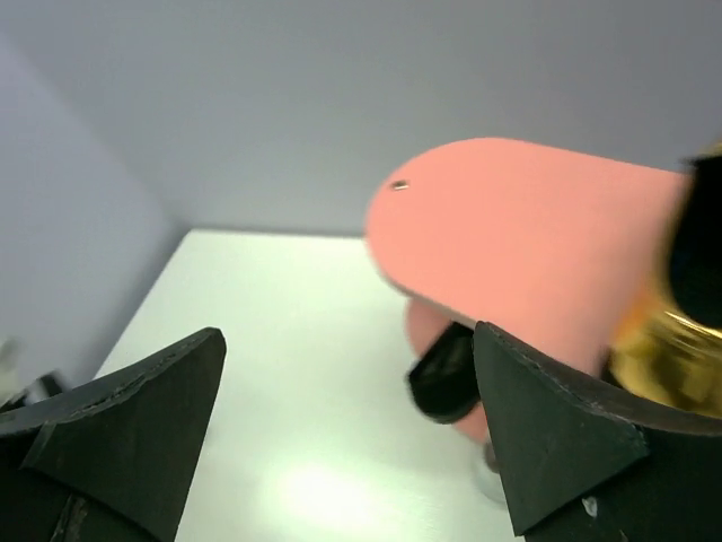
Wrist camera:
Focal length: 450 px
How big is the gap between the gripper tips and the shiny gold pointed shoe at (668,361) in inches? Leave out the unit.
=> 5.4
